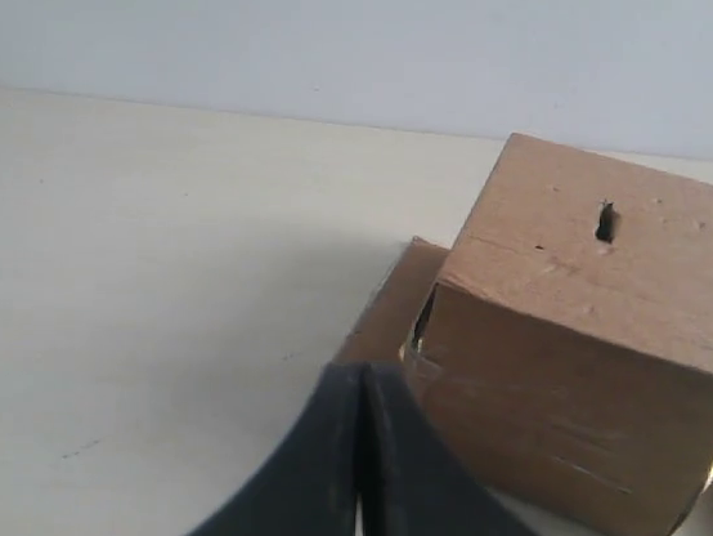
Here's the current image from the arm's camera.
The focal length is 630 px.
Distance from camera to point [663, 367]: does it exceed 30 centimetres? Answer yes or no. No.
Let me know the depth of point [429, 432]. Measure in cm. That's 9.2 centimetres.
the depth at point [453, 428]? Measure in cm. Close to 31.5 centimetres.
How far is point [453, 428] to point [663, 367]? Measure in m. Approximately 0.102 metres.
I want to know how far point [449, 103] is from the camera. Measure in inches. I'd estimate 26.3 inches.
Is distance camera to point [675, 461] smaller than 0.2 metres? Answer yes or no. No.
